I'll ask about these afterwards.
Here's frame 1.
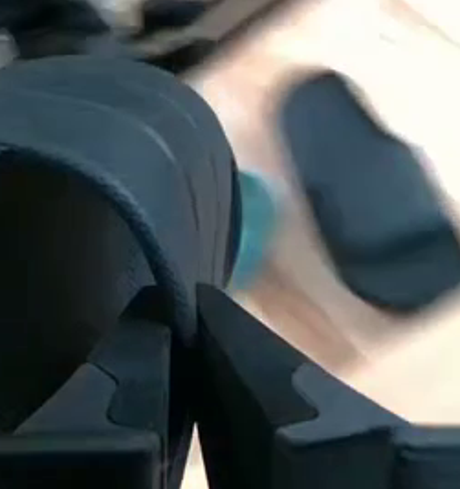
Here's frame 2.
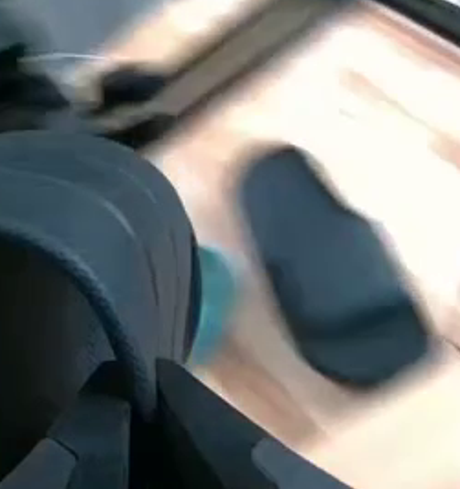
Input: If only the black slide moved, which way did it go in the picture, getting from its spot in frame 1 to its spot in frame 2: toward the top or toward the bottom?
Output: toward the bottom
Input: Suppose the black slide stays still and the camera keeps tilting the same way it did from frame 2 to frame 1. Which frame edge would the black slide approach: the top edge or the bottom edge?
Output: the top edge
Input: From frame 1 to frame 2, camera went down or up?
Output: up
